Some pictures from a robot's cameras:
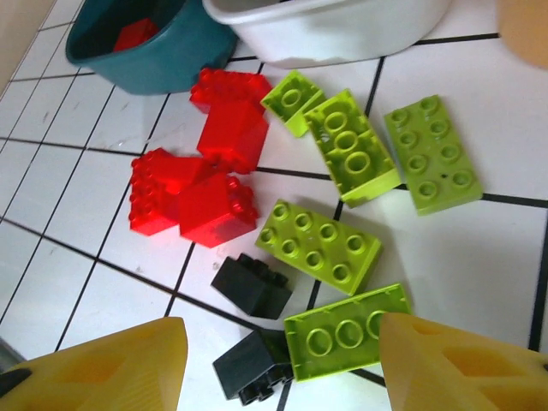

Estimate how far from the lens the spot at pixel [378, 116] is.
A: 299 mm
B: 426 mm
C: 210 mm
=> C
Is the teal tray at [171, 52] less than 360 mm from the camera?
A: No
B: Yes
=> B
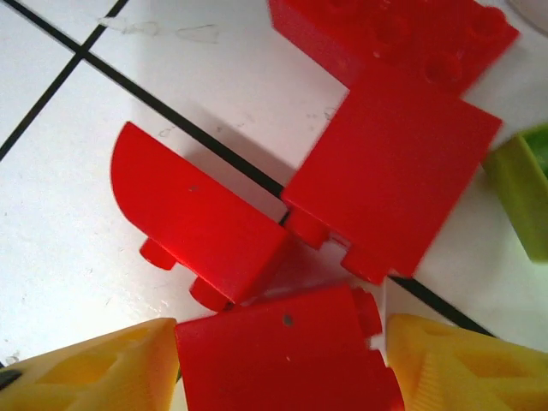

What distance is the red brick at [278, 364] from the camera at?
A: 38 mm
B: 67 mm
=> B
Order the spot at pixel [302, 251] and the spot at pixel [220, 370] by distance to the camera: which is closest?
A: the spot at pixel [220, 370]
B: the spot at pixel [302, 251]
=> A
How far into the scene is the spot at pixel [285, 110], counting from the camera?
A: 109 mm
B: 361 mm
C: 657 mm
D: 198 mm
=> A
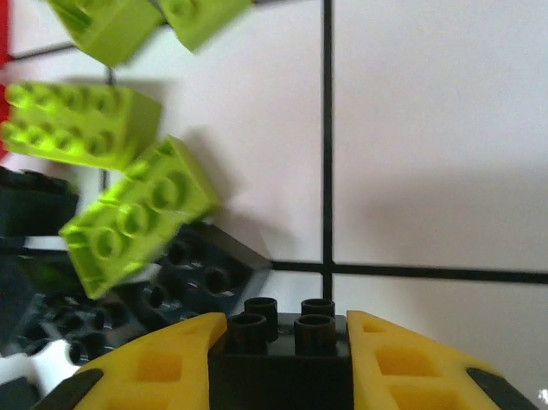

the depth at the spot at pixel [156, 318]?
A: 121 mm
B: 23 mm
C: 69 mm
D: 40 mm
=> A
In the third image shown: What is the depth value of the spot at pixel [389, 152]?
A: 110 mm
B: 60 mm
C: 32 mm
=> A
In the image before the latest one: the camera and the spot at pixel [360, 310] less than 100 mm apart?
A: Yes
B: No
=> A
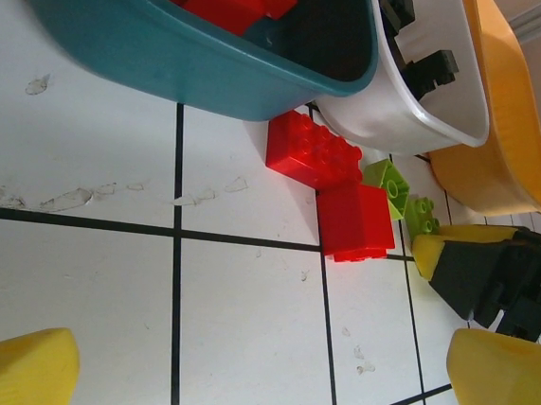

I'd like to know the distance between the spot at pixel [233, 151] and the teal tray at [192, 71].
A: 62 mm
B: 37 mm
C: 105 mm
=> A
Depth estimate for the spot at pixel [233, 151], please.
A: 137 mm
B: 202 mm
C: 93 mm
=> B
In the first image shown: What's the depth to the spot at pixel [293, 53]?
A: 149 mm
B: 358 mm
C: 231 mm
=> C
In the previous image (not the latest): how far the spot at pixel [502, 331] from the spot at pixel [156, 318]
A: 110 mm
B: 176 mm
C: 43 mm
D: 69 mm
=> A
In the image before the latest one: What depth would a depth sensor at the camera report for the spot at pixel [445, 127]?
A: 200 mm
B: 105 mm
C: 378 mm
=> B
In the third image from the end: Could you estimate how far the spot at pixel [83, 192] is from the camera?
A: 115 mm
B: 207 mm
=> A
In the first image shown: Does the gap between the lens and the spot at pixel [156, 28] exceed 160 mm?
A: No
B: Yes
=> B
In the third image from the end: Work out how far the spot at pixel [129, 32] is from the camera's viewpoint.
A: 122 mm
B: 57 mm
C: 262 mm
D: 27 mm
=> A
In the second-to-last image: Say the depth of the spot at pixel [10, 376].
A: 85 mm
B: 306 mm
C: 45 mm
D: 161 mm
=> D
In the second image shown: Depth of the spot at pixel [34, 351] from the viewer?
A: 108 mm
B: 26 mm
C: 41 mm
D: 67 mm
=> A
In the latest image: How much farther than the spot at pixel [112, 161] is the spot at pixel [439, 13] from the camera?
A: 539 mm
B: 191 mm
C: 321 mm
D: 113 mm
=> B
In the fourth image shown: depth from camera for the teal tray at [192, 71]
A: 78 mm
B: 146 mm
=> B
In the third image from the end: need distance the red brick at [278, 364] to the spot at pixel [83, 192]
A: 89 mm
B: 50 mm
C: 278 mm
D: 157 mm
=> A
